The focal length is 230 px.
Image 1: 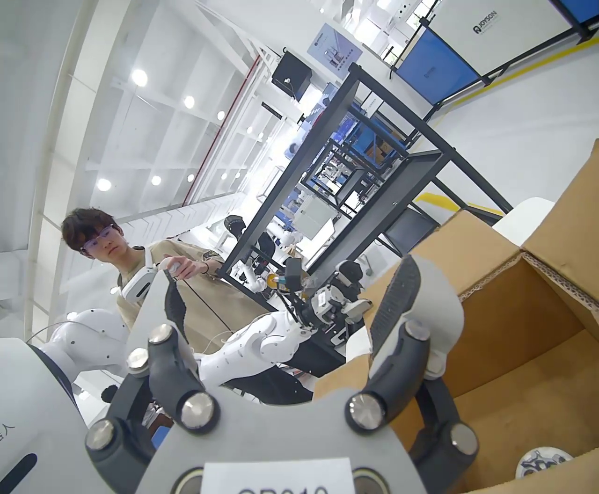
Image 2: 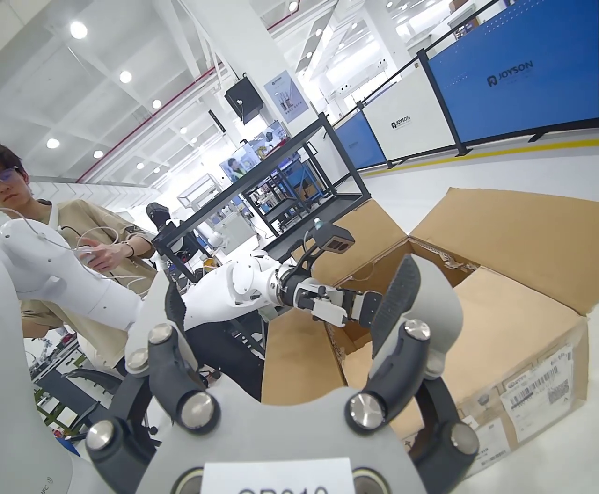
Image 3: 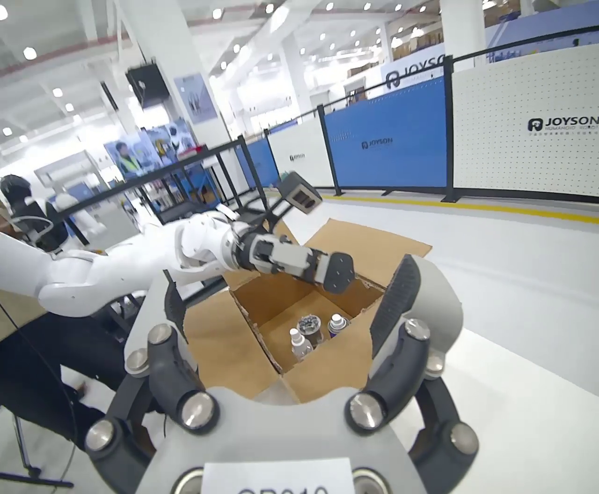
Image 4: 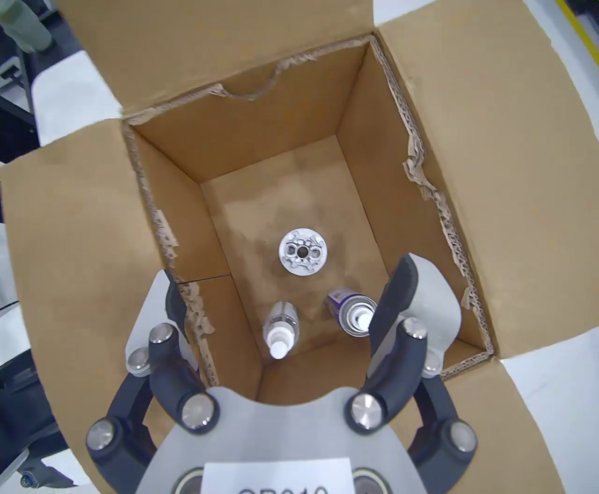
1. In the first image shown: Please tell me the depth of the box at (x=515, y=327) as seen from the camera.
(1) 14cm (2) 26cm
(2) 26cm
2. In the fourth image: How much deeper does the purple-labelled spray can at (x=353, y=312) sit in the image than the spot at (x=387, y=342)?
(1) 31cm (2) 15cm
(2) 15cm
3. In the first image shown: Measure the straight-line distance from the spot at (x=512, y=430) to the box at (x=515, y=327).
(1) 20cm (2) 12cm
(2) 12cm
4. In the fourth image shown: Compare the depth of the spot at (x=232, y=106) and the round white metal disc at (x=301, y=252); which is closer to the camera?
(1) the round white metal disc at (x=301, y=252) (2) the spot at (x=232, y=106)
(2) the spot at (x=232, y=106)
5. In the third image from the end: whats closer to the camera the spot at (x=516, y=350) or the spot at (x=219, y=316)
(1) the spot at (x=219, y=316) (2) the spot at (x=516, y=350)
(2) the spot at (x=516, y=350)
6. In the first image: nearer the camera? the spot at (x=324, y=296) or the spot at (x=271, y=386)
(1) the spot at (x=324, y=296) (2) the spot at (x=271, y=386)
(1) the spot at (x=324, y=296)
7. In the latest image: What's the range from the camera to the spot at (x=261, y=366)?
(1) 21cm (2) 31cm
(2) 31cm
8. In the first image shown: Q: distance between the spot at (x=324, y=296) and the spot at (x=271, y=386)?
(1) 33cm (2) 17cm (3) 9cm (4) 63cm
(4) 63cm
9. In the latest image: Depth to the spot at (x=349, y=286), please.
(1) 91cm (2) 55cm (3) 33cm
(3) 33cm
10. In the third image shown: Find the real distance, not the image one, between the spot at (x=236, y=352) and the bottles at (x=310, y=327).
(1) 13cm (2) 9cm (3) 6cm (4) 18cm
(4) 18cm
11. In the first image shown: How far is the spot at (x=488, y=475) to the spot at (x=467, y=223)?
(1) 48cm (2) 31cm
(2) 31cm
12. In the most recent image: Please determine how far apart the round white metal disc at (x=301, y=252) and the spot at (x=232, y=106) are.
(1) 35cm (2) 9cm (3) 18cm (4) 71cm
(3) 18cm
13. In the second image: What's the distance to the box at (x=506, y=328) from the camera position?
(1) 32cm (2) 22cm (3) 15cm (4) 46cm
(2) 22cm
